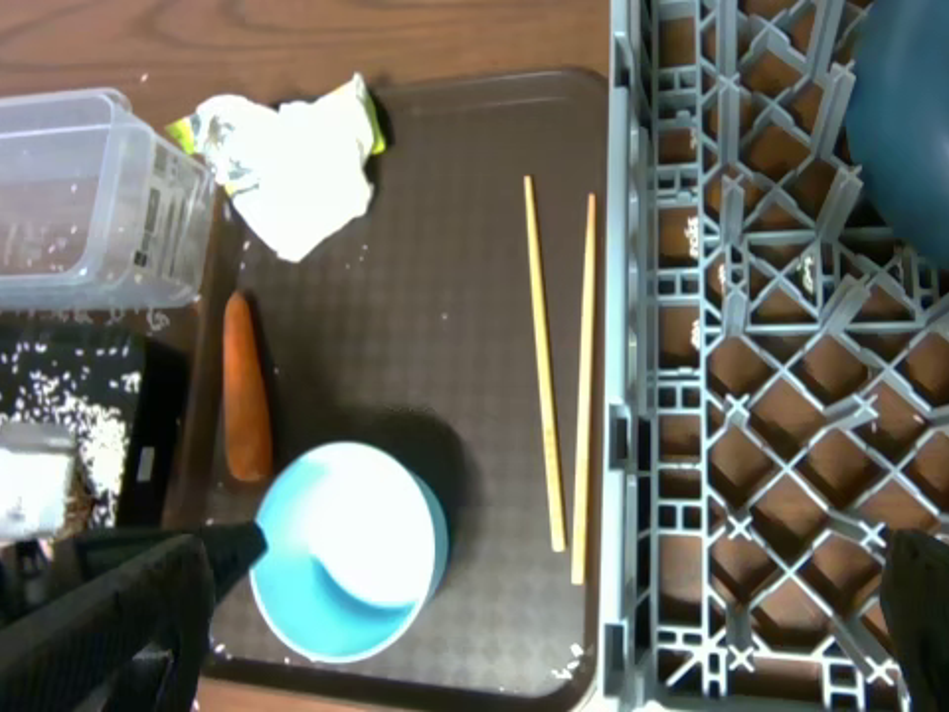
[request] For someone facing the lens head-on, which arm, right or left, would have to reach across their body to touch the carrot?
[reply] left
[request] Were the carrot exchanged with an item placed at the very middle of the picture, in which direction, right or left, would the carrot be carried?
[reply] right
